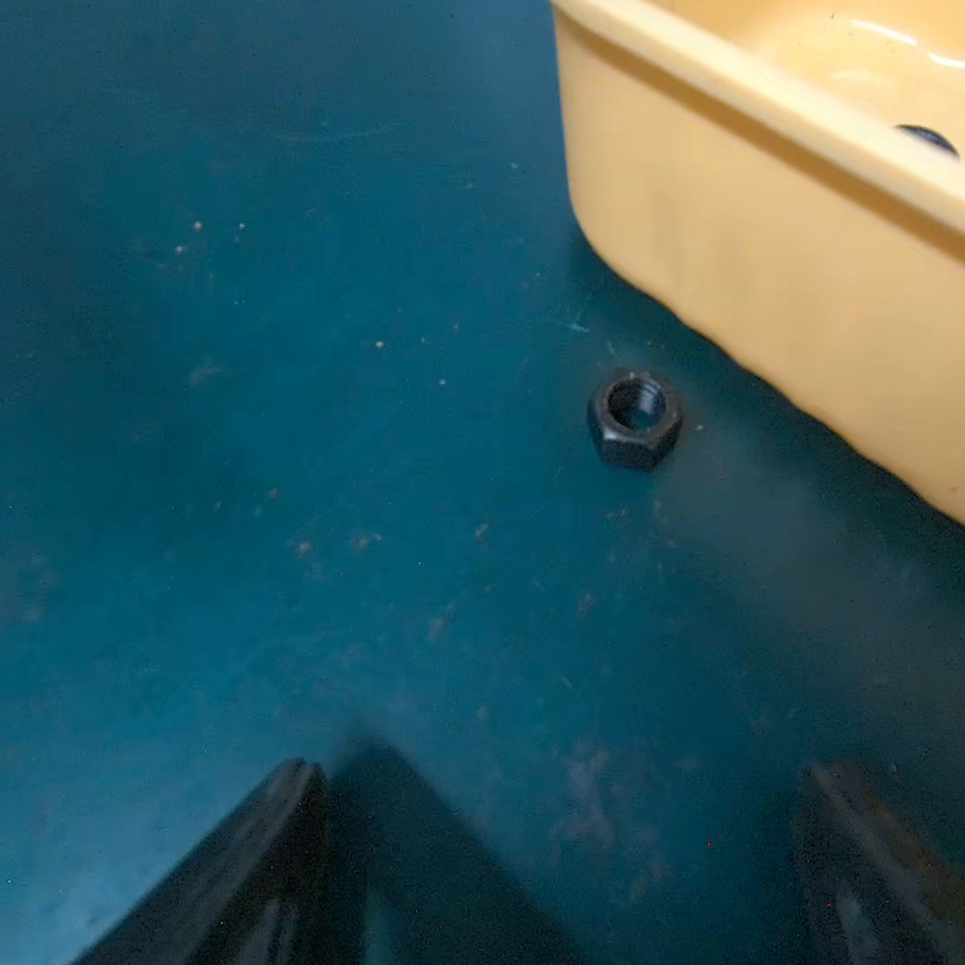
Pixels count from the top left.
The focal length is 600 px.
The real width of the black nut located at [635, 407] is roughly 2.0 centimetres.
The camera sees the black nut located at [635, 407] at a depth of 14.0 centimetres.
